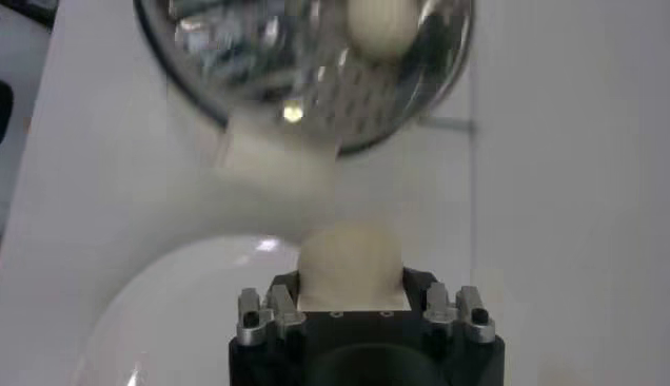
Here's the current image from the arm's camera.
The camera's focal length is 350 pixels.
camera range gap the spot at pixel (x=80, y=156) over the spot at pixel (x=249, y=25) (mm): 53
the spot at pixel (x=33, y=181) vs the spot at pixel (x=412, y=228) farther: spot at pixel (x=412, y=228)
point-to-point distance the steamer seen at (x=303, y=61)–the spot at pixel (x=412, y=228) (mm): 302
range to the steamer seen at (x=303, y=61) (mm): 354
